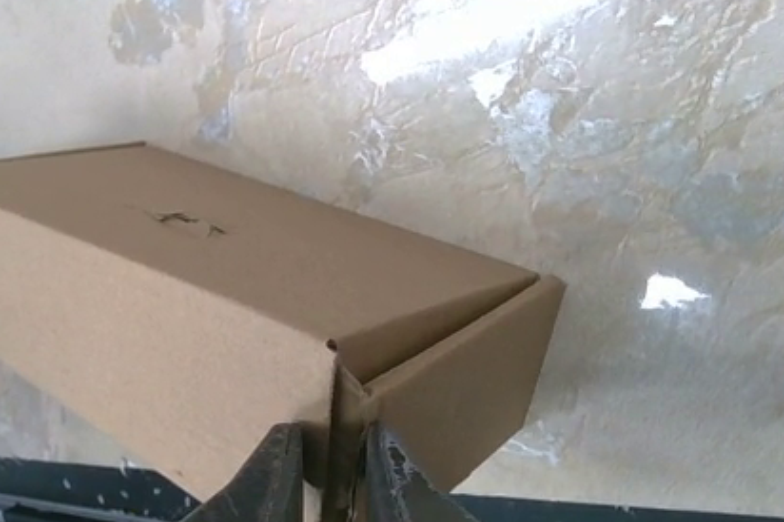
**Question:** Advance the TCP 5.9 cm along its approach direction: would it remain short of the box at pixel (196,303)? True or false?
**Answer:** false

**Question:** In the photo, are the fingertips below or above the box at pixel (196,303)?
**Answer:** below

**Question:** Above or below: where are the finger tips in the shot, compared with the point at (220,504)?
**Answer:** above

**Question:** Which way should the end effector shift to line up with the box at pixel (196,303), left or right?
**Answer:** left

